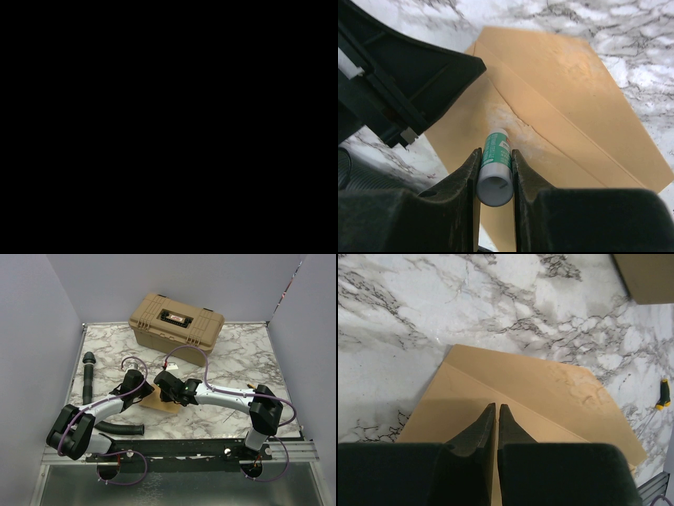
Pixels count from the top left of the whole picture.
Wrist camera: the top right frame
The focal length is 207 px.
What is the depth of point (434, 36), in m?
0.24
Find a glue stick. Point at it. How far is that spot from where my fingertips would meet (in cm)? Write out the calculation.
Where the fingertips would meet: at (499, 154), depth ≈ 14.9 cm
Glue stick: at (495, 171), depth ≈ 10.9 cm
Ahead = object depth − fingertip depth = 10.9 − 14.9 = -4.0 cm
Right of the fingertips ≈ 0.0 cm
Down from the fingertips ≈ 0.4 cm
Total distance = √(ahead² + right² + down²) = √((-4.0)² + 0.0² + 0.4²) = 4.0 cm
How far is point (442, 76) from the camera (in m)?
0.16
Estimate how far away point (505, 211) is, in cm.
25.1
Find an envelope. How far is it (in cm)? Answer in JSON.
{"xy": [574, 94], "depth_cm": 21.5}
